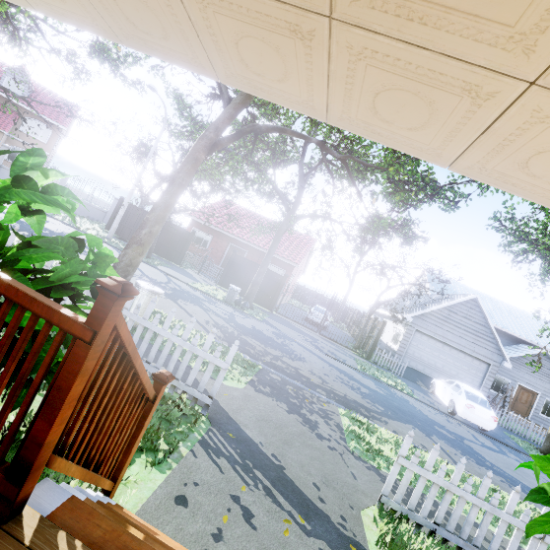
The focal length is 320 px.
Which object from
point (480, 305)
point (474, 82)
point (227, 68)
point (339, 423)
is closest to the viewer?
point (474, 82)

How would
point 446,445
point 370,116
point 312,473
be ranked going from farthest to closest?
point 446,445, point 312,473, point 370,116

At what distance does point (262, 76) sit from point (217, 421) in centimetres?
457

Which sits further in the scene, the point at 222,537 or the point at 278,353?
the point at 278,353

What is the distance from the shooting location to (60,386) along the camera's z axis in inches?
58.1

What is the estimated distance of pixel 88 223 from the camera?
22.4 meters

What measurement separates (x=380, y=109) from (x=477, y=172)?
863mm

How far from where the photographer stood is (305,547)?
3.22 meters

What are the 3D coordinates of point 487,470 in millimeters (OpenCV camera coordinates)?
(6149, 5643, 9223)

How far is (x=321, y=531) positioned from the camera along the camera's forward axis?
11.7 feet

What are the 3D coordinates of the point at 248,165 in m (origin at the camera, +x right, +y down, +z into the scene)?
(-1.04, -4.44, 12.56)

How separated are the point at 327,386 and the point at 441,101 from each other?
31.2 feet

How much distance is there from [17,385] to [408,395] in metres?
16.4

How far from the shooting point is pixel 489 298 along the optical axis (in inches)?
1245

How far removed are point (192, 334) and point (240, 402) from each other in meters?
3.36

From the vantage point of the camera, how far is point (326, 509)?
4.02 meters

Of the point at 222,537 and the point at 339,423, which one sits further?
the point at 339,423

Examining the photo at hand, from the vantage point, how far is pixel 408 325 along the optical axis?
20.9 meters

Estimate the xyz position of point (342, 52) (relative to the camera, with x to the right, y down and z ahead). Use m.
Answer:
(0.38, -1.25, 1.72)

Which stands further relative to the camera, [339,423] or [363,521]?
[339,423]

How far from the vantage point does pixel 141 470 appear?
3219mm

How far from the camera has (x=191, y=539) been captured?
8.98 feet

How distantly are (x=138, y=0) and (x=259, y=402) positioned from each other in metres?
6.06
